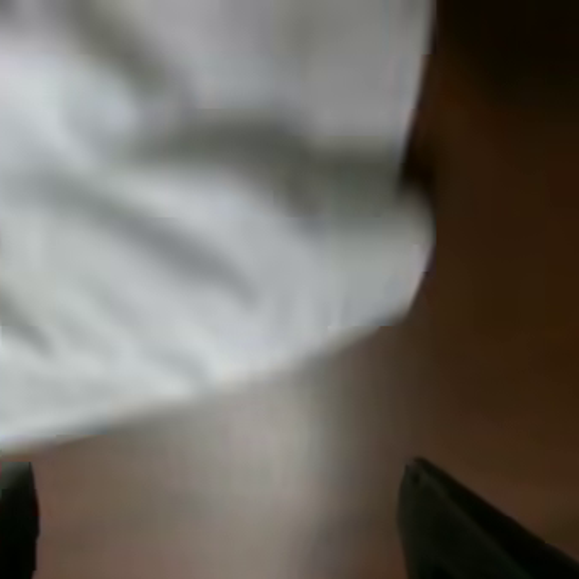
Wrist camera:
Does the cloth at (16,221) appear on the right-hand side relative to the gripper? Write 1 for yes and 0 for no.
0
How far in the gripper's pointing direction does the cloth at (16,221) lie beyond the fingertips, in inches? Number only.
4.4
